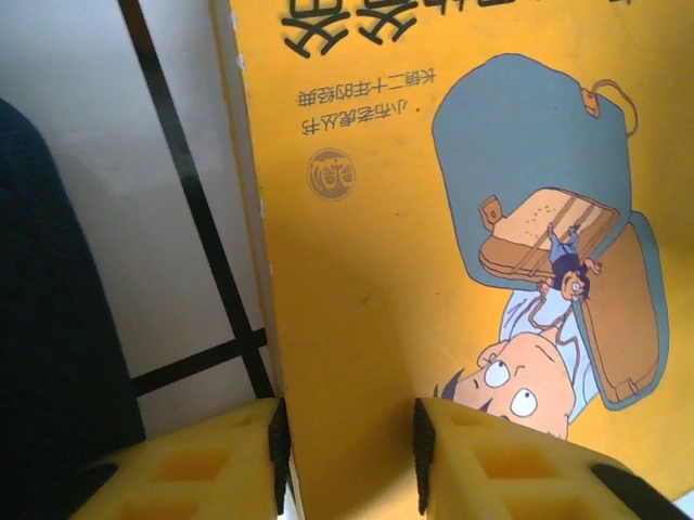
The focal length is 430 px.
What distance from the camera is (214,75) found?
0.09 metres

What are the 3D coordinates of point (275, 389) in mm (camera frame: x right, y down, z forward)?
(-15, 27, 91)

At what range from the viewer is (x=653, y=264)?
10.9 cm

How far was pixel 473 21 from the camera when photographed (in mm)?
82

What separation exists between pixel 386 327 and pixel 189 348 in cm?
4.1

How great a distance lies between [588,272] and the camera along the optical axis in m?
0.10

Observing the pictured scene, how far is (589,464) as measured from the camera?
0.06 metres

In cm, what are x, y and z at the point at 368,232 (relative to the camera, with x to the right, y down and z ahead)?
(0.4, -0.6, 7.9)

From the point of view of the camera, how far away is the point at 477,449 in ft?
0.23

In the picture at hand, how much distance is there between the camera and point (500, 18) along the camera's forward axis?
84mm

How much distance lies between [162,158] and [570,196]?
0.288ft

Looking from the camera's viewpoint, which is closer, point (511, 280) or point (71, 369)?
point (71, 369)

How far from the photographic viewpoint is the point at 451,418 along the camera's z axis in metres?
0.08

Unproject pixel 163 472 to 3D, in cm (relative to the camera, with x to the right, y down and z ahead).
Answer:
(-2.7, 3.2, 6.4)

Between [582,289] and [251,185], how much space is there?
3.10 inches

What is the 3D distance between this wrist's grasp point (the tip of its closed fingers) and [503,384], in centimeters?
3.5

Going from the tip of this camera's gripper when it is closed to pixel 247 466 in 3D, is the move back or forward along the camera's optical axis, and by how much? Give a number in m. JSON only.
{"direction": "back", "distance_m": 0.031}

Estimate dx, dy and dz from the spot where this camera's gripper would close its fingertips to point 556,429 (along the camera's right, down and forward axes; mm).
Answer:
(50, 6, 9)

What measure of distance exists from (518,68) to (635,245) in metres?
0.05

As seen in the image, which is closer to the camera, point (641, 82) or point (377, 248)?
point (377, 248)

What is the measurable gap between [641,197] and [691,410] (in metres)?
0.06

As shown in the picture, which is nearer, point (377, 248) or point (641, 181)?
point (377, 248)

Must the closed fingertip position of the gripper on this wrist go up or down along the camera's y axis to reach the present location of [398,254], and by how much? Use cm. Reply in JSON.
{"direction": "up", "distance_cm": 3.6}

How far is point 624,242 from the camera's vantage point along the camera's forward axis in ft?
0.34

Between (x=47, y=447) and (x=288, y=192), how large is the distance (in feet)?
0.20
